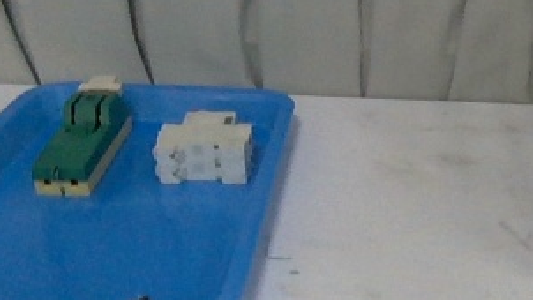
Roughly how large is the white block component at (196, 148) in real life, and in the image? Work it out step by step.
True size: about 8.0 cm
Endpoints: (154, 148), (251, 148)
Size in the image = 251 - 154 = 97 px
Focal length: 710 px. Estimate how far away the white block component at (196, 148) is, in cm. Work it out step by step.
Distance from the camera = focal length * true size / size in the image = 710 * 8.0 / 97 = 58.6 cm
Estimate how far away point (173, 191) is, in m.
0.58
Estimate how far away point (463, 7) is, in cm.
67.7
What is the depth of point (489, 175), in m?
0.62
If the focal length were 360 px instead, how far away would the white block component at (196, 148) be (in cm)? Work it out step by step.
Distance from the camera = focal length * true size / size in the image = 360 * 8.0 / 97 = 29.7 cm
